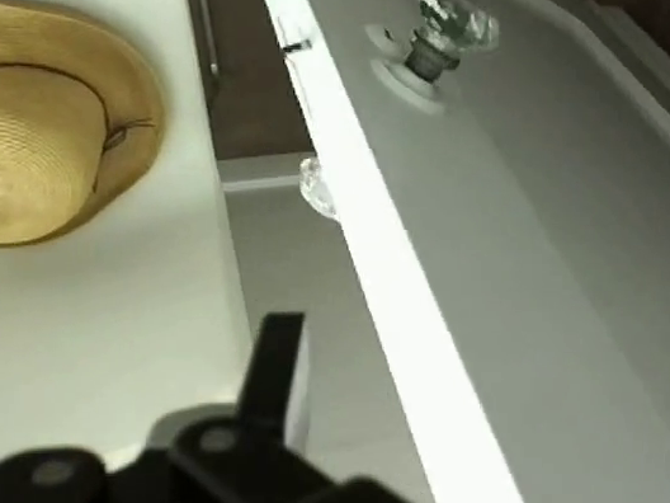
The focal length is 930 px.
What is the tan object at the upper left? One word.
Hat
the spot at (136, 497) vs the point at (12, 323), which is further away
the point at (12, 323)
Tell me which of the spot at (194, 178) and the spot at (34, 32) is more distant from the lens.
the spot at (194, 178)
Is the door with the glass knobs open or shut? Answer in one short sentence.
The door is open.
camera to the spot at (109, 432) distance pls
approximately 86.7 cm
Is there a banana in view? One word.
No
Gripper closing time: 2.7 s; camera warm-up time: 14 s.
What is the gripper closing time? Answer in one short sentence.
The gripper closing time is 2.7 s.
